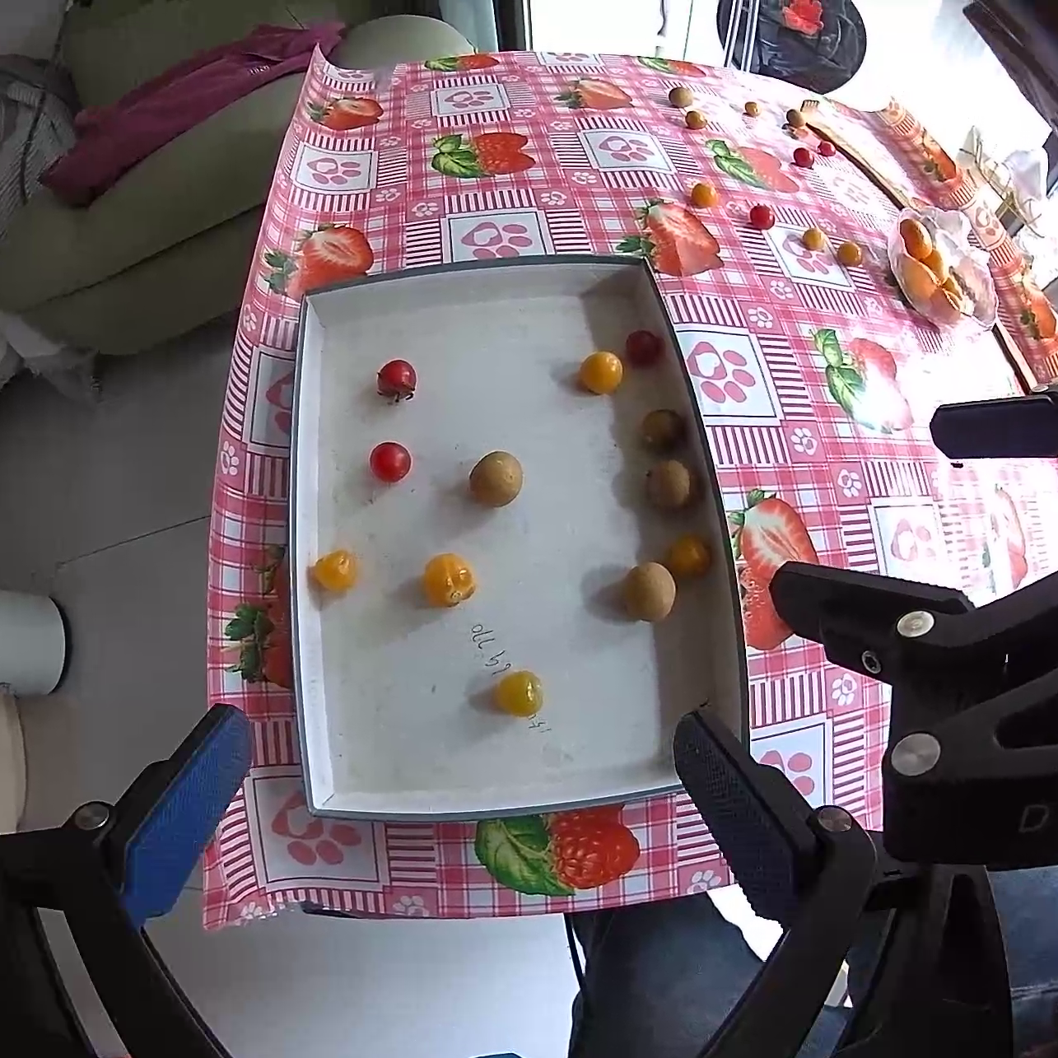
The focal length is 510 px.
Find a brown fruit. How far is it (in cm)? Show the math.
Location: (498, 477)
Edges: (476, 500), (517, 459)
Apparent size = √((517 - 476)² + (500 - 459)²) = 58 px
Actual size ≈ 2.8 cm
Depth = focal length · actual size / apparent size = 510 · 2.8 / 58 = 24.6 cm
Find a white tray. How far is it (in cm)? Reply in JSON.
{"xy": [403, 729], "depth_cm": 24.6}
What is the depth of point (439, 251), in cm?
30.7
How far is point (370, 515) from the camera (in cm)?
26.9
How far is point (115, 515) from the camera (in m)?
0.934
